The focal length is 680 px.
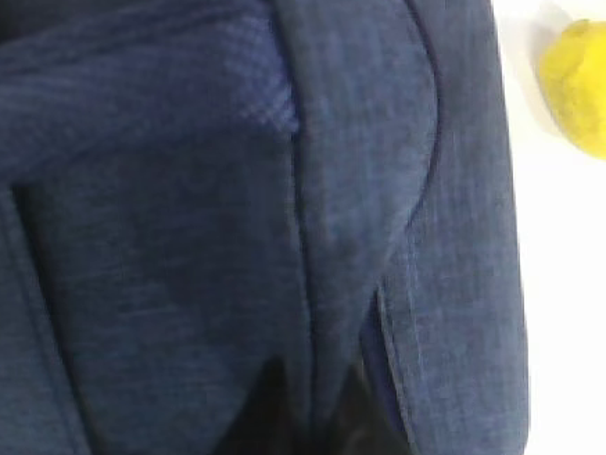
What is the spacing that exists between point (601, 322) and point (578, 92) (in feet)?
0.402

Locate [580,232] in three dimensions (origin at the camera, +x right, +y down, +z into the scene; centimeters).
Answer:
(13.9, 0.2, 34.4)

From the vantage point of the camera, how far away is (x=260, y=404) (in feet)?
0.324

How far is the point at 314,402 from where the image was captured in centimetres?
10.0

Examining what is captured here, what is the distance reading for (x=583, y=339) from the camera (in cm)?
34.8

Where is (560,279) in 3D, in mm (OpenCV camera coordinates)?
(129, 26, 343)

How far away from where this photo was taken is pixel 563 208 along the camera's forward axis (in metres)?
0.340

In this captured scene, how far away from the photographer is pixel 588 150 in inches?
12.49

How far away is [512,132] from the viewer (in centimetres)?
32.8

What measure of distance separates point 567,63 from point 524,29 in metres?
0.033

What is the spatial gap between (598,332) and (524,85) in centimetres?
13.1

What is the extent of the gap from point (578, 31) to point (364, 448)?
0.271 m

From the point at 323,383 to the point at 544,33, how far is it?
275 millimetres

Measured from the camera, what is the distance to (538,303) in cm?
34.0

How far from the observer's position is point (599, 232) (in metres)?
0.348

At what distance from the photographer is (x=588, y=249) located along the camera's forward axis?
0.346m

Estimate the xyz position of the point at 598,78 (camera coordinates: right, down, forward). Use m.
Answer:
(0.127, -0.064, 0.296)
